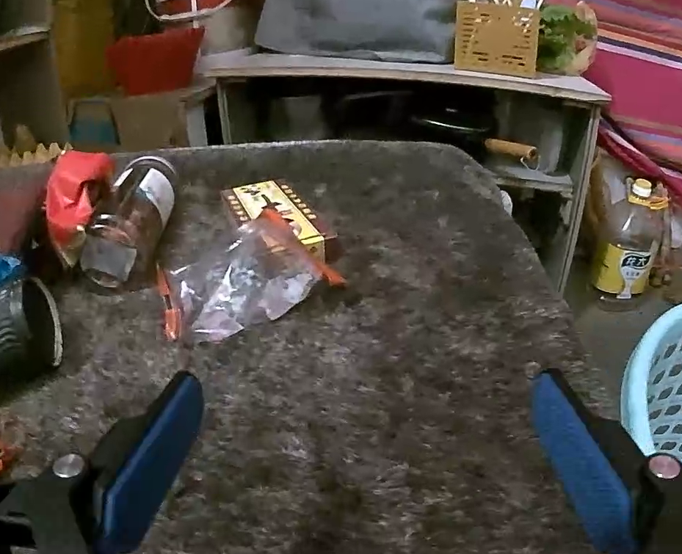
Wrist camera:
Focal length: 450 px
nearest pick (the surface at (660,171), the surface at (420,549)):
The surface at (420,549).
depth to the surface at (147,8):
92.5 centimetres.
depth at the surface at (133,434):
8.5 centimetres.
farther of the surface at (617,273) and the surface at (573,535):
The surface at (617,273).
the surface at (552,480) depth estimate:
16.1 centimetres.
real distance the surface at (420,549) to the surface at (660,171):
130.4 centimetres.
